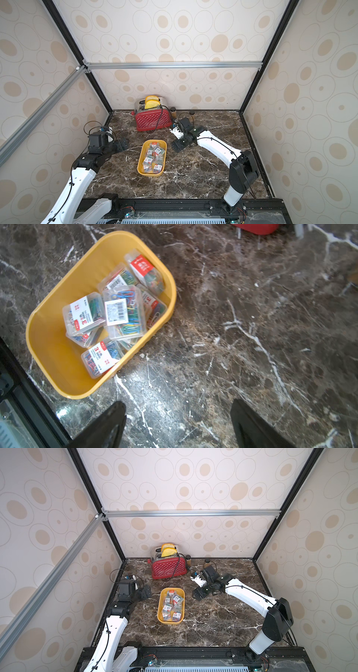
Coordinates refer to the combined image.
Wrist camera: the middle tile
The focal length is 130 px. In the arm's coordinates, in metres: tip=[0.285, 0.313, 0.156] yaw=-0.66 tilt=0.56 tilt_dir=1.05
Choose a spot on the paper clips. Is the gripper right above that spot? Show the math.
Paper clips: at (124, 311)
Spot straight below the gripper: (185, 371)
Error right in the image ≈ -0.084 m
Error up in the image ≈ 0.089 m
Image right, in the arm's axes = (cos(yaw), sin(yaw)) = (cos(-0.66), sin(-0.66)) = (0.790, -0.613)
Image up, in the arm's axes = (-sin(yaw), cos(yaw)) = (0.613, 0.790)
Move = error right * image right + error up * image up = -0.084 * (0.790, -0.613) + 0.089 * (0.613, 0.790) = (-0.012, 0.122) m
Target = tip + move = (0.285, 0.313) + (-0.012, 0.122) = (0.273, 0.435) m
Length of the move = sqrt((-0.012)^2 + 0.122^2) = 0.123 m
Lined up (within 0.02 m)? 0.123 >= 0.02, so no
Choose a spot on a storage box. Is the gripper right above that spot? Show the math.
Storage box: at (50, 350)
Spot straight below the gripper: (185, 371)
Error right in the image ≈ -0.236 m
Error up in the image ≈ 0.036 m
Image right, in the arm's axes = (cos(yaw), sin(yaw)) = (cos(-0.66), sin(-0.66)) = (0.790, -0.613)
Image up, in the arm's axes = (-sin(yaw), cos(yaw)) = (0.613, 0.790)
Move = error right * image right + error up * image up = -0.236 * (0.790, -0.613) + 0.036 * (0.613, 0.790) = (-0.164, 0.173) m
Target = tip + move = (0.285, 0.313) + (-0.164, 0.173) = (0.121, 0.486) m
Length of the move = sqrt((-0.164)^2 + 0.173^2) = 0.238 m
Lined up (within 0.02 m)? 0.238 >= 0.02, so no
